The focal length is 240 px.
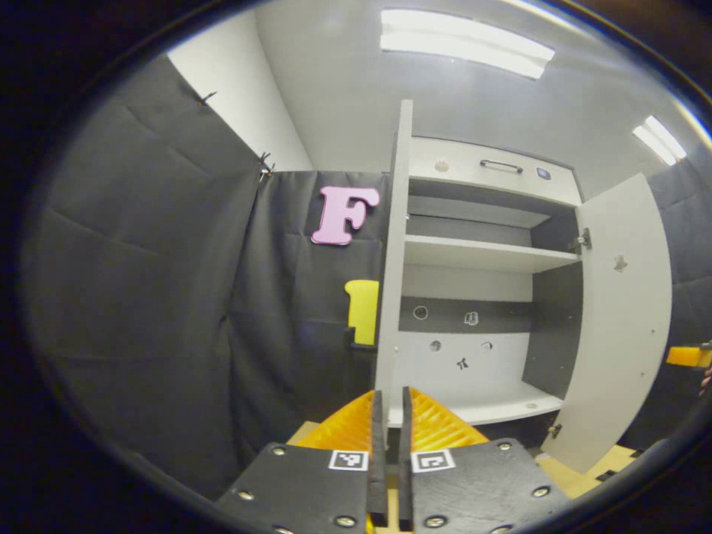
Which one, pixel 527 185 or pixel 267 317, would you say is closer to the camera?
pixel 527 185

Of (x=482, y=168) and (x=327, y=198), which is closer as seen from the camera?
(x=482, y=168)

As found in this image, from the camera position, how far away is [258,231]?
93.2 centimetres

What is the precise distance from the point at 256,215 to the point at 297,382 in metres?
0.774

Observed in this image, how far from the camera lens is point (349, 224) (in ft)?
3.174

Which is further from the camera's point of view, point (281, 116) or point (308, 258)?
point (281, 116)

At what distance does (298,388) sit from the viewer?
73.3cm

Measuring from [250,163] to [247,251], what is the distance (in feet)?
2.216

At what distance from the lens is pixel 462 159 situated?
0.417 metres

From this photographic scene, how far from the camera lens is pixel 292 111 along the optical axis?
1353 millimetres

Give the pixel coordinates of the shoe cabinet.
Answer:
[480, 256]

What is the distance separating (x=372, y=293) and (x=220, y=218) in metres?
0.786

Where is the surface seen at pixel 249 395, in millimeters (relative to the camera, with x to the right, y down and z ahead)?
(-433, 549, 729)

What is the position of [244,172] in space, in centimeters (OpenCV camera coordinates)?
(-60.6, -55.9, 107.8)

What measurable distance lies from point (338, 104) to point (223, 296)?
1475 millimetres

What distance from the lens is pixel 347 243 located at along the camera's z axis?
935 mm

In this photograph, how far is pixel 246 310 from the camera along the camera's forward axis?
32.73 inches

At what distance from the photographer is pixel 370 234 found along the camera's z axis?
3.069 ft

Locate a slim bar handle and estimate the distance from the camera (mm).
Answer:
(500, 166), 406 mm
